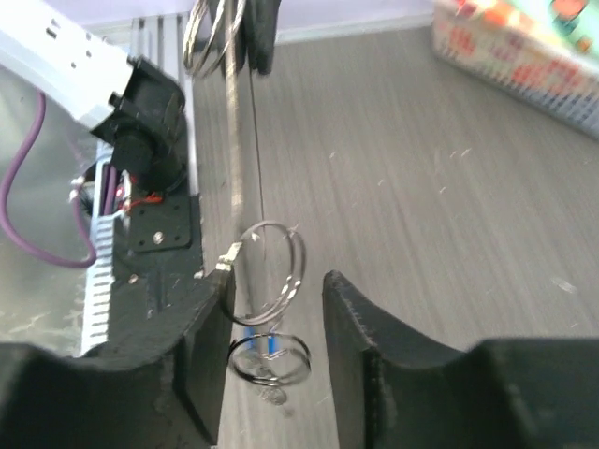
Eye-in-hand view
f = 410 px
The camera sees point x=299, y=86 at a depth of 56.5 cm.
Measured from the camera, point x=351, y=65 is 58.4 cm away.
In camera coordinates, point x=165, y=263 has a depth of 43.9 cm.
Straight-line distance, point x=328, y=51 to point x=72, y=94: 37.9 cm.
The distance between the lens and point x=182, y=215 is 46.0 cm.
